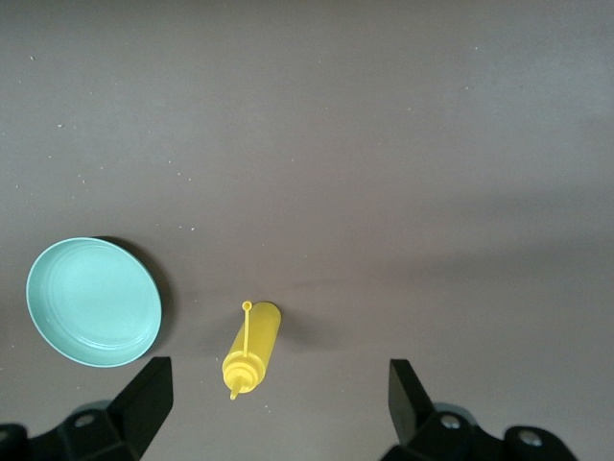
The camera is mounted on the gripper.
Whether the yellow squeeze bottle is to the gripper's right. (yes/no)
no
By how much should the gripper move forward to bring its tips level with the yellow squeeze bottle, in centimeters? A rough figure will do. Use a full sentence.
The forward offset of the yellow squeeze bottle from the gripper's fingertips along the gripper's pointing direction is 10 cm.
